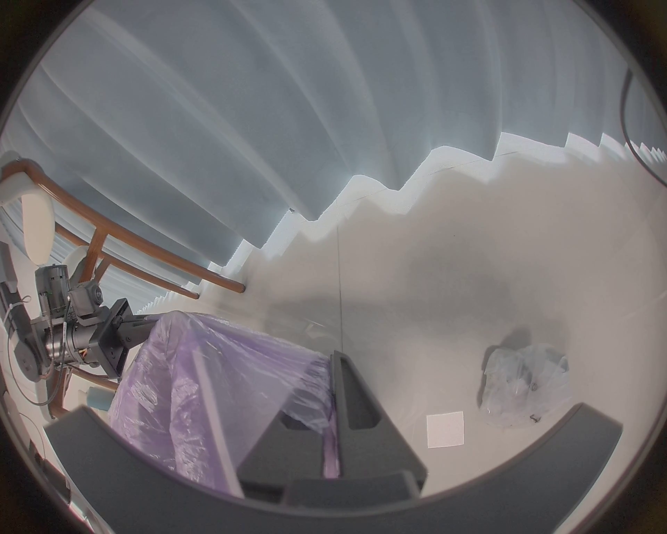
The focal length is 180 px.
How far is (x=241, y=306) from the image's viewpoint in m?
0.47

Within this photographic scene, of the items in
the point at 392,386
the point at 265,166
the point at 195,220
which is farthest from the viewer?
the point at 195,220

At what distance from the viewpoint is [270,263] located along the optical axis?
48.7 centimetres

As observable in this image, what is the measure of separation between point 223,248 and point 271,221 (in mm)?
220

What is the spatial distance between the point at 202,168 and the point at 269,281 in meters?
0.31

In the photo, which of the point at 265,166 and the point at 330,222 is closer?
the point at 265,166

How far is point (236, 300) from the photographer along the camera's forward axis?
1.628 ft

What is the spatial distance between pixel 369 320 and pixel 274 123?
14.20 inches

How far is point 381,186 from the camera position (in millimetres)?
410

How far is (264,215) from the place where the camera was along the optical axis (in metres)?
0.45

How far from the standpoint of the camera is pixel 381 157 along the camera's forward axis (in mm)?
281

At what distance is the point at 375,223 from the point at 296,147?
0.705ft

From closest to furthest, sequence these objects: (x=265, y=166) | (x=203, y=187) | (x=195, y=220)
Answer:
1. (x=265, y=166)
2. (x=203, y=187)
3. (x=195, y=220)

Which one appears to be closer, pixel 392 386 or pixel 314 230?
pixel 392 386

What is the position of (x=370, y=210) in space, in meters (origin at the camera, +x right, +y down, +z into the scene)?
(0.085, -0.128, 0.394)

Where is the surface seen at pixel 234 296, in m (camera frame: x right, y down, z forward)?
(-0.302, 0.089, 0.510)

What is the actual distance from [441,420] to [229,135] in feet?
1.66

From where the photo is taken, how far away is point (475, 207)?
10.81 inches

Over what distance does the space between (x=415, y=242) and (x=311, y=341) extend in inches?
10.29

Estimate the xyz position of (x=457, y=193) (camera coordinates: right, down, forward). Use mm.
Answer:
(249, -147, 304)

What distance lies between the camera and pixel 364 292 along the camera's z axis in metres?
0.31

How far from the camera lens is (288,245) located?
0.48 metres
